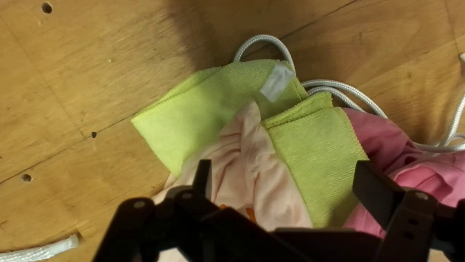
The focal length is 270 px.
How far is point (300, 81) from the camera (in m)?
0.264
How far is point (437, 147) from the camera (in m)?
0.260
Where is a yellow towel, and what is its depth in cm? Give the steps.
Position in the image: (318, 148)
Endpoints: (297, 104), (350, 211)
Size in pixels = √((350 - 297)² + (211 - 104)²) = 119 px
Physical size ≈ 10.4 cm
Distance from the camera = focal length × physical size / size in pixels = 270 × 10.4 / 119 = 23.6 cm
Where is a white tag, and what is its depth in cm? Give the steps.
Position in the image: (281, 75)
Endpoints: (266, 97), (287, 66)
Size in pixels = √((287 - 266)² + (97 - 66)²) = 37 px
Physical size ≈ 3.2 cm
Distance from the camera = focal length × physical size / size in pixels = 270 × 3.2 / 37 = 23.4 cm
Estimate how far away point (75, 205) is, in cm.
29.5
